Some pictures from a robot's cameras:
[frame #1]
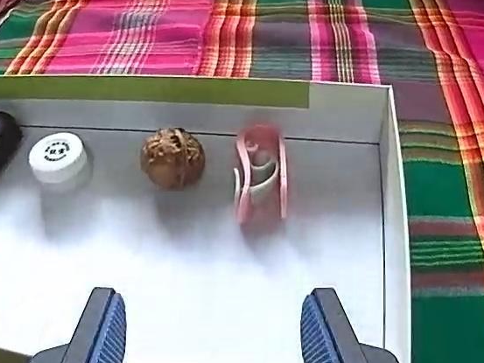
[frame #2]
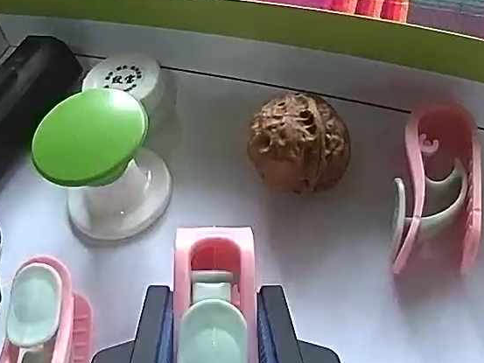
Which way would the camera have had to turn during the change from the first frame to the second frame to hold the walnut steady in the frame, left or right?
Right.
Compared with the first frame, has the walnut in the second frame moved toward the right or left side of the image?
Right.
